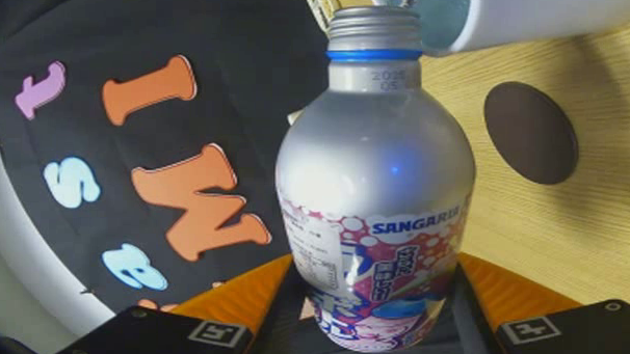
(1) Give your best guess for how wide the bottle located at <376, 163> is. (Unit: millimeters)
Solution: 58 millimeters.
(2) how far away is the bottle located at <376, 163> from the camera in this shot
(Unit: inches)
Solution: 3.4 inches.
